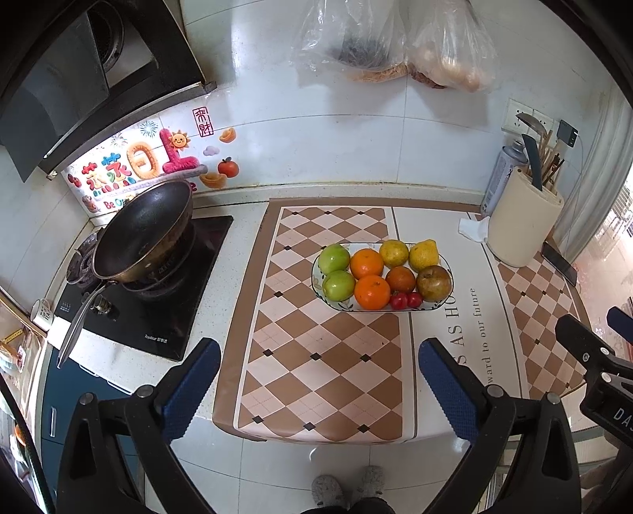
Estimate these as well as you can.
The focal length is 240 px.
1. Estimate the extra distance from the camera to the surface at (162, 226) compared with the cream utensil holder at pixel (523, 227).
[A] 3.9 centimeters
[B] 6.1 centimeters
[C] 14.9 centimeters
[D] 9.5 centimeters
[C] 14.9 centimeters
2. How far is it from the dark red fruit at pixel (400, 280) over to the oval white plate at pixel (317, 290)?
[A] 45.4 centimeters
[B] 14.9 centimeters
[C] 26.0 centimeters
[B] 14.9 centimeters
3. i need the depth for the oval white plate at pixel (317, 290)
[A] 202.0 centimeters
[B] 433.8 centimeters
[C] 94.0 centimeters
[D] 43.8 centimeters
[D] 43.8 centimeters
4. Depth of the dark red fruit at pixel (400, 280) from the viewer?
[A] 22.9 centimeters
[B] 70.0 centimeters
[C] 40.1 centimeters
[C] 40.1 centimeters
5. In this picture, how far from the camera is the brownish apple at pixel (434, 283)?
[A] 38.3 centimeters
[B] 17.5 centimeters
[A] 38.3 centimeters
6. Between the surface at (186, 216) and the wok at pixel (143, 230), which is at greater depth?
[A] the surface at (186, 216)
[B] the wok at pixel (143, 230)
[B] the wok at pixel (143, 230)
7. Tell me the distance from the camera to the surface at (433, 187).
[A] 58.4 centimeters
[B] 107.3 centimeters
[A] 58.4 centimeters
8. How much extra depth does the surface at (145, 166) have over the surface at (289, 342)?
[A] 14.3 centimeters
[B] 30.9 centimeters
[A] 14.3 centimeters
